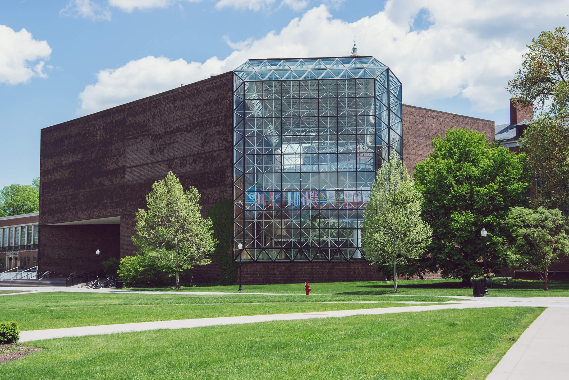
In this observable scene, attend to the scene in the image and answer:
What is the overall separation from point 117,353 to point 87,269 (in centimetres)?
5821

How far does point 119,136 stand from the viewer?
182 ft

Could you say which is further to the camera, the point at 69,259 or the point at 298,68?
the point at 69,259

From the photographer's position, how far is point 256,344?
10609mm

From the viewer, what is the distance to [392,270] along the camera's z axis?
39688 millimetres

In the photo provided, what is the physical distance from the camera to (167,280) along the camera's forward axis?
159ft

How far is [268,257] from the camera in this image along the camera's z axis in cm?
4412

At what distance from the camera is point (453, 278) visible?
40344 millimetres

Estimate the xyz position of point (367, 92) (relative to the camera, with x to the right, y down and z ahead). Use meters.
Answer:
(7.31, -8.53, 45.38)

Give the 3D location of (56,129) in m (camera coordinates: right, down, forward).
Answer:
(-27.96, -7.36, 63.34)

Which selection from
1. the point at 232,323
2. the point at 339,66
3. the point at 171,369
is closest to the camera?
the point at 171,369

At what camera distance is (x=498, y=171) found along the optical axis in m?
37.8

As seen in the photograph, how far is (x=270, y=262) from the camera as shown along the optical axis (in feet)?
145

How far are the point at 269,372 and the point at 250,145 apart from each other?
3836cm

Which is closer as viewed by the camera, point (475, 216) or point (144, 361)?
point (144, 361)

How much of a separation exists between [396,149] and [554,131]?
46.8 ft

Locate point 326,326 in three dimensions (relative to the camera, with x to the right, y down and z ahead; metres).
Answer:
(1.07, 3.47, 13.13)

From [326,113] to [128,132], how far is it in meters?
22.3

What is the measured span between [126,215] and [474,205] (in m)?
34.7

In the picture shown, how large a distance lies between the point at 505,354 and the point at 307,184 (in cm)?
3546

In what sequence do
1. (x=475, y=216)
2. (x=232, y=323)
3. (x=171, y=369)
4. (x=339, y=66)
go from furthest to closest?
(x=339, y=66) > (x=475, y=216) > (x=232, y=323) > (x=171, y=369)

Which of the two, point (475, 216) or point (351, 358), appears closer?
point (351, 358)

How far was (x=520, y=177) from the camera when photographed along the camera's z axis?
38.3 meters
